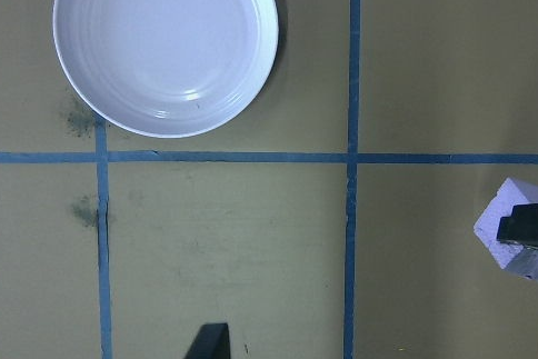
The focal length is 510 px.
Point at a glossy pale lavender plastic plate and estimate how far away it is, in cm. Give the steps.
Pixel: (166, 19)
Edge pixels: (53, 25), (277, 25)
Size in the image = 277 − 53 = 224 px
Physical size ≈ 19.6 cm
Distance = focal length × physical size ÷ size in the image = 510 × 19.6 ÷ 224 = 44.6 cm
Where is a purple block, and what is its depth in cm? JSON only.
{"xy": [531, 263], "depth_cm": 42.6}
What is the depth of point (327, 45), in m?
0.493
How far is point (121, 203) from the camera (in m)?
0.495
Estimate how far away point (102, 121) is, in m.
0.487
